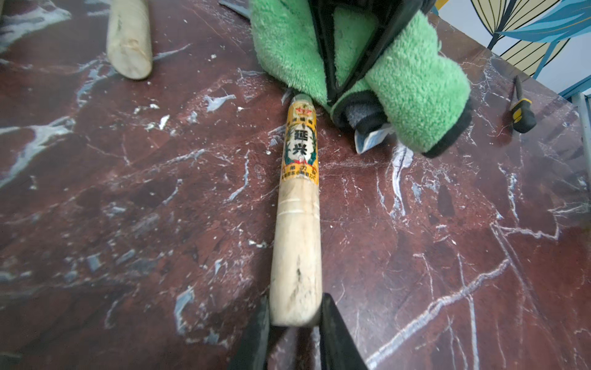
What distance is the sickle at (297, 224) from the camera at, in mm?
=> Somewhere near 96 millimeters.
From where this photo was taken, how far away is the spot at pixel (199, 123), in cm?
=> Somewhere near 14.2 centimeters.
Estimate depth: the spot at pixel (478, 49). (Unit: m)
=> 0.352 meters from the camera.
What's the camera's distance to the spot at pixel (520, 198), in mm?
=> About 189 millimeters from the camera.
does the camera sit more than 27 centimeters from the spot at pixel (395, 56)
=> No.
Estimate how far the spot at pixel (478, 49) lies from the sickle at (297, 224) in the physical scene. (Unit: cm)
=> roughly 46.6 centimeters
